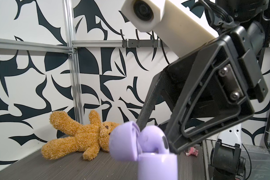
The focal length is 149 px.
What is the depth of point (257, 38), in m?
0.18
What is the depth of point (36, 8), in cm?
63.2
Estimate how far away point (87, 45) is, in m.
0.80
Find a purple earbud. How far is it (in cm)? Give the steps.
Pixel: (153, 139)
Opposite edges: (138, 139), (166, 139)
Span in the image = 166 - 138 = 28 px
Real span ≈ 1.5 cm
Depth = focal length * real span / span in the image = 149 * 1.5 / 28 = 8.0 cm
